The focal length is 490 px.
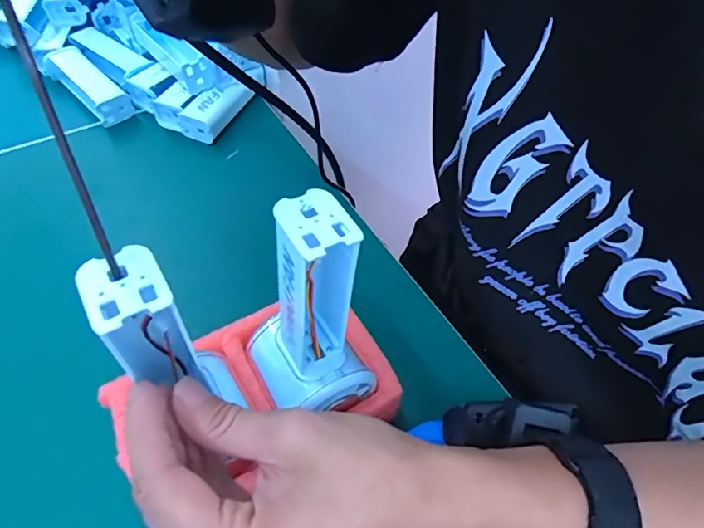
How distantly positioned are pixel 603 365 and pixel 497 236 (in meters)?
0.118

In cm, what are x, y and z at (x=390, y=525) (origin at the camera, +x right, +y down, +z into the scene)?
(1.3, 9.0, 16.9)

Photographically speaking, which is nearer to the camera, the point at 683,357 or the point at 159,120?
the point at 683,357

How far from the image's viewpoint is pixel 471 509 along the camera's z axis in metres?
0.179

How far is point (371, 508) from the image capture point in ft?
0.547

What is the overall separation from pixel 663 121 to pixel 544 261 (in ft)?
0.357

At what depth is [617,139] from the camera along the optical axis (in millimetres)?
231

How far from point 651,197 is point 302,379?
0.627 feet

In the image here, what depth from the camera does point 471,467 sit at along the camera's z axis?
0.185 metres

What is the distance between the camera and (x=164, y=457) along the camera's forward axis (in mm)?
162

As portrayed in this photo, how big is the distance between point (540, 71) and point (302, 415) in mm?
195

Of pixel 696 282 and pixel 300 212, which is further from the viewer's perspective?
pixel 696 282

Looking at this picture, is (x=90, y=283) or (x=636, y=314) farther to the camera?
(x=636, y=314)

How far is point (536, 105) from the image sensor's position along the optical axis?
0.249m

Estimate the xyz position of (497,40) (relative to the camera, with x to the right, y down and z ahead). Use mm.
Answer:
(71, -109, 239)

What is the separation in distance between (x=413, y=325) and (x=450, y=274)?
0.302 feet

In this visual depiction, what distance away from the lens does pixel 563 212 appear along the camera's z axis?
277 millimetres

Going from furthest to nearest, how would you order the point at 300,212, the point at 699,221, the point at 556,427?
the point at 556,427
the point at 699,221
the point at 300,212

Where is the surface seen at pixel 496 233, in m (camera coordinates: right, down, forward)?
(0.089, -0.019, 0.302)

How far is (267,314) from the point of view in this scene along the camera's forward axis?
0.299 m

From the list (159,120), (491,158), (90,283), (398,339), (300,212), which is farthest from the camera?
(159,120)

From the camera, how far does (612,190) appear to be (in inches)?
9.77
